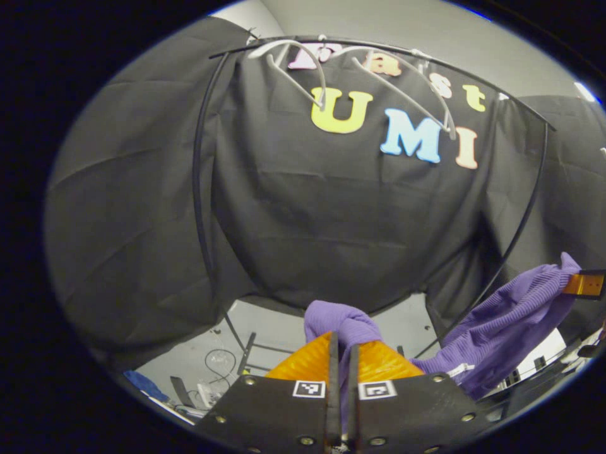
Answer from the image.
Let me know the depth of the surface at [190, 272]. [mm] 939
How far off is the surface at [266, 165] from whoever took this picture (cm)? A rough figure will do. 96
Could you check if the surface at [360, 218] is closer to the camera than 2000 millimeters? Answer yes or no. Yes.
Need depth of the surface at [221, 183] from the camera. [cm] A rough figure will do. 101
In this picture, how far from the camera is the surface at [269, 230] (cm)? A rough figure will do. 110
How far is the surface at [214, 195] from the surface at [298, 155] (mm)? 519
